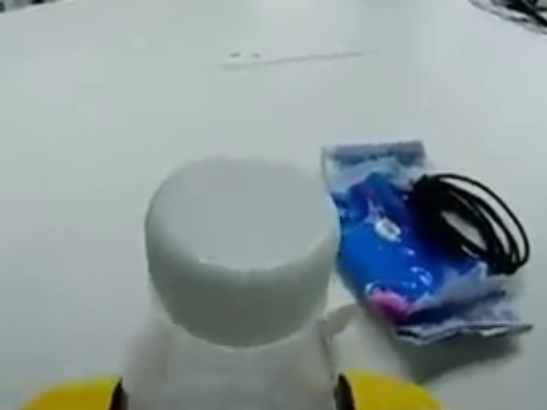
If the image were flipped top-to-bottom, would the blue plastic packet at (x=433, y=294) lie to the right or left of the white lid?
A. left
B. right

B

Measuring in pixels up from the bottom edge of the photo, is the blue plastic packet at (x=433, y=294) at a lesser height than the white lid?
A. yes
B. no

A

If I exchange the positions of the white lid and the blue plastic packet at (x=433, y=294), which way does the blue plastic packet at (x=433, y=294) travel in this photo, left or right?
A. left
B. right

A

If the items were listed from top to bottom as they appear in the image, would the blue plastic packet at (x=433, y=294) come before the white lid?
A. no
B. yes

A

